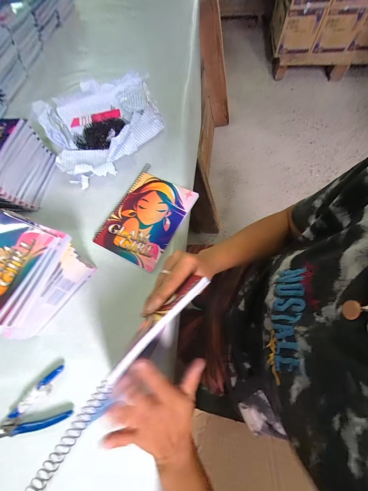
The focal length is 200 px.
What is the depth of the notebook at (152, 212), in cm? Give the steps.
Edges: (168, 181), (121, 257)
True size ≈ 18.7 cm
Size in pixels = √((168 - 121)² + (257 - 181)²) = 89 px
Distance = focal length × true size / size in pixels = 200 × 18.7 / 89 = 42.0 cm
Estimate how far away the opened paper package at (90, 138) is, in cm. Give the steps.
Edges: (55, 161), (160, 114)
True size ≈ 28.1 cm
Size in pixels = √((160 - 55)² + (161 - 114)²) = 115 px
Distance = focal length × true size / size in pixels = 200 × 28.1 / 115 = 48.9 cm
